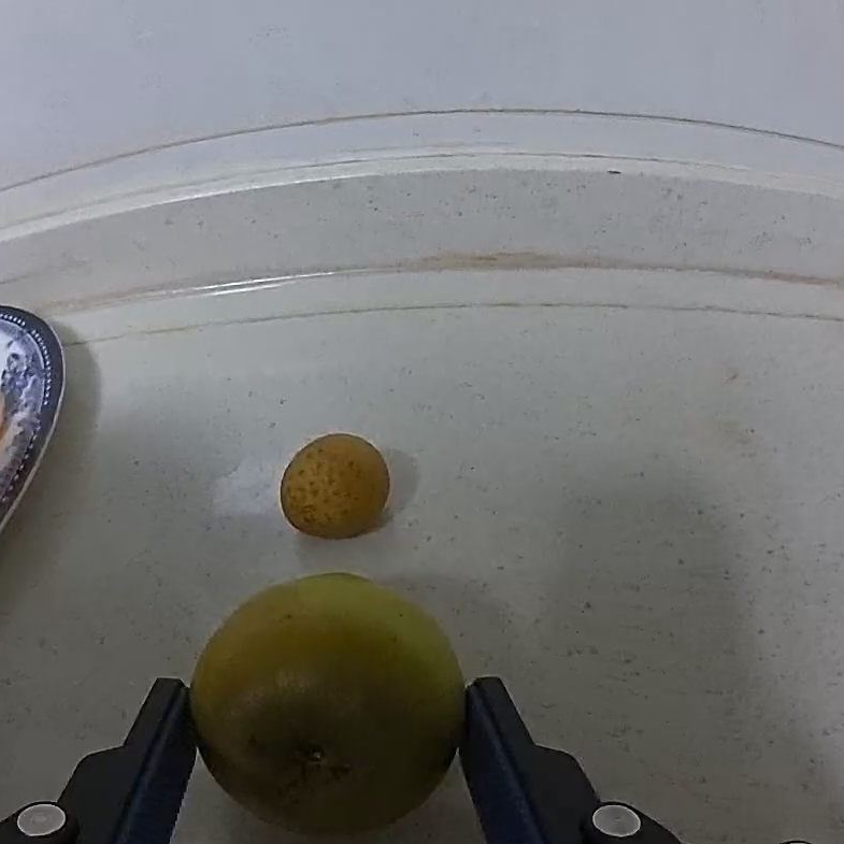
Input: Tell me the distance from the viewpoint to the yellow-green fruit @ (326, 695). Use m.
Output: About 0.100 m
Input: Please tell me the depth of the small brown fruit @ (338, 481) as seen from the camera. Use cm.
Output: About 15.7 cm
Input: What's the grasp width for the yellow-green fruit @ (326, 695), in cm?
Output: About 4.6 cm
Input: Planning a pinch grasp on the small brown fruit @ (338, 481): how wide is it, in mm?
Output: About 26 mm
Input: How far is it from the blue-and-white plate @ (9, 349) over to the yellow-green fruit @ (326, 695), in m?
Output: About 0.214 m
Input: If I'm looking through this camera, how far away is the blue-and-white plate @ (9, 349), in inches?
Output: About 9.5 in
